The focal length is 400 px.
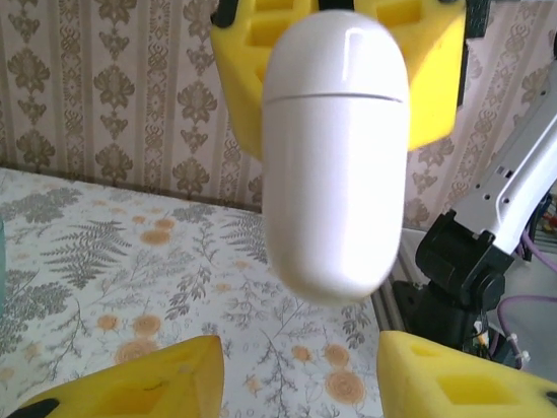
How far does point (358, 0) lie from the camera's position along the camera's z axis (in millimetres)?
96

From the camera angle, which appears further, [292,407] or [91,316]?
[91,316]

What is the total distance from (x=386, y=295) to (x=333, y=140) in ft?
1.661

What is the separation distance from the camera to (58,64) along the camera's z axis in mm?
661

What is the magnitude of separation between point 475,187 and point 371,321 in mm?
200

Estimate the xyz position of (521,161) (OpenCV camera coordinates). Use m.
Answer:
(0.234, -0.045, 0.368)

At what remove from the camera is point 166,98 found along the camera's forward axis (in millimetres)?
676

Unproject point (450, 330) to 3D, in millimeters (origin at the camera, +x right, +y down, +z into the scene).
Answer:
(192, 135, 431)

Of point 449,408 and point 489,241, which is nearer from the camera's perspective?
point 449,408

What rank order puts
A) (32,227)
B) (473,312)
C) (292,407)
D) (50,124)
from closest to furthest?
1. (292,407)
2. (473,312)
3. (32,227)
4. (50,124)

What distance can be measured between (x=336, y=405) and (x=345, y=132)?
358mm

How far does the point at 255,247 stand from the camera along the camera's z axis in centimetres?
59.1

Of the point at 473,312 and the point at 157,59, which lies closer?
the point at 473,312

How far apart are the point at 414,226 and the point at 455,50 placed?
0.702 metres

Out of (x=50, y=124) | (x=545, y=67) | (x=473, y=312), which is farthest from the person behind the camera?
(x=50, y=124)

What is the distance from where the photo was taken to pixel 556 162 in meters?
0.362

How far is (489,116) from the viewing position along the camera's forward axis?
664mm

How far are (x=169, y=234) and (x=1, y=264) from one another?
23.5 cm

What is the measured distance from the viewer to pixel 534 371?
0.446 meters

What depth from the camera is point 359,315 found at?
48.9 centimetres

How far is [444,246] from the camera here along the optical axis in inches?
15.92

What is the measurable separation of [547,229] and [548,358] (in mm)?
486

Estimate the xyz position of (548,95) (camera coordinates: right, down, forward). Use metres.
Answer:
(0.261, -0.109, 0.368)
